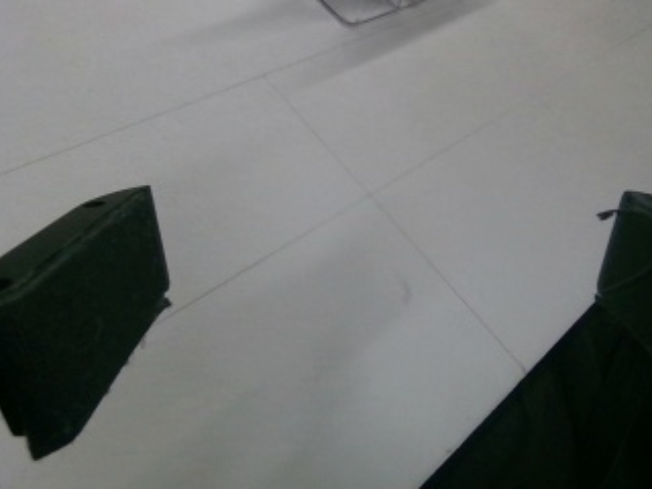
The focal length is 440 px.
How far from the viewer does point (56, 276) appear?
2.57 inches

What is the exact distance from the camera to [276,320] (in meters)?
0.181

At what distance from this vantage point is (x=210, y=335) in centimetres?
17.5

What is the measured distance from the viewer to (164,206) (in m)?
0.198

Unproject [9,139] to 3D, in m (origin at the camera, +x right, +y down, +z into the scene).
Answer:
(-0.139, -0.046, 0.202)

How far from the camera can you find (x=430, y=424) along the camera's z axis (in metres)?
0.171

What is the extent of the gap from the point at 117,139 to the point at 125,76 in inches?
1.61

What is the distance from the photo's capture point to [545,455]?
17.3 cm

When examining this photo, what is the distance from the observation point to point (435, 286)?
0.656 feet

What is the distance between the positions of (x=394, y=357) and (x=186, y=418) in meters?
0.082

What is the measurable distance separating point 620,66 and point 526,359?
246 millimetres

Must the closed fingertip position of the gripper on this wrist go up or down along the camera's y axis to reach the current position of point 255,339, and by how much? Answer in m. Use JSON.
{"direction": "down", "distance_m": 0.042}

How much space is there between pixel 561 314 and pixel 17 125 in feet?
0.870

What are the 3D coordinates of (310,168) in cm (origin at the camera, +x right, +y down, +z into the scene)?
(-0.7, -3.8, 22.0)

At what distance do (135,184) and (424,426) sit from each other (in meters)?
0.161

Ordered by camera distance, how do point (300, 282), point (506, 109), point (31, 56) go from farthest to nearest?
point (506, 109), point (31, 56), point (300, 282)

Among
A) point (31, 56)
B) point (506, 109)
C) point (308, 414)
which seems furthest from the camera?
point (506, 109)

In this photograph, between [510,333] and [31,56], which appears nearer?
[510,333]

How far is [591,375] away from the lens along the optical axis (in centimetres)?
19.1

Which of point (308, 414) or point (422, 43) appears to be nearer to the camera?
point (308, 414)

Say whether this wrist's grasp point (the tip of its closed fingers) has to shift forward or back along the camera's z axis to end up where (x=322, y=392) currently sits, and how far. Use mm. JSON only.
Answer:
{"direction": "forward", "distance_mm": 64}

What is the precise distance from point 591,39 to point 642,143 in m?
0.097

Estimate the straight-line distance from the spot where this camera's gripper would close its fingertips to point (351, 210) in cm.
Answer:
10.5

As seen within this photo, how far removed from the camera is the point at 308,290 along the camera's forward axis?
0.623ft

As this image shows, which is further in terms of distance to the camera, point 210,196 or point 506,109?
point 506,109

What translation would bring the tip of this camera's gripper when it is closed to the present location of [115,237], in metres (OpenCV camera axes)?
(-0.047, 0.003, -0.029)

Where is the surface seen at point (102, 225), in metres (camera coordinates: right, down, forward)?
(-0.037, -0.003, 0.075)
